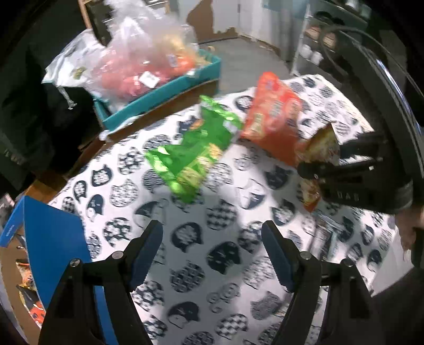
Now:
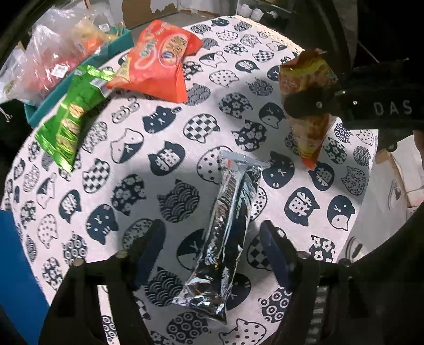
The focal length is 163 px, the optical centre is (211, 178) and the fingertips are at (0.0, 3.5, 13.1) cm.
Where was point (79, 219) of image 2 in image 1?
[199, 250]
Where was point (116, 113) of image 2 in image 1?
[238, 159]
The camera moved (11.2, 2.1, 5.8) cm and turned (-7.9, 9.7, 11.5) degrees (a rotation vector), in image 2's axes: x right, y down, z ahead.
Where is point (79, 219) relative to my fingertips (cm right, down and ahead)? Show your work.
Same point in image 1: (199, 250)
Lens distortion: too large to triangulate
Estimated depth ≈ 12.9 cm
Right of the camera ≈ -14.2 cm
Down from the camera ≈ 4.4 cm
Offset = (right, down, depth) - fingertips = (-14.2, 4.4, 12.9) - (0.0, 3.5, 13.1) = (-14.2, 0.9, -0.2) cm
Would closing now pinch that exact spot? no
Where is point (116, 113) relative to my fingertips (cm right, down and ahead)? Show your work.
Same point in image 1: (238, 159)
Lens distortion: too large to triangulate
Estimated depth ≈ 16.9 cm
Right of the camera ≈ -12.1 cm
Down from the camera ≈ -8.4 cm
Offset = (right, down, depth) - fingertips = (-12.1, -8.4, 16.9) - (0.0, 3.5, 13.1) = (-12.1, -11.9, 3.8) cm
Would closing now pinch that exact spot? no
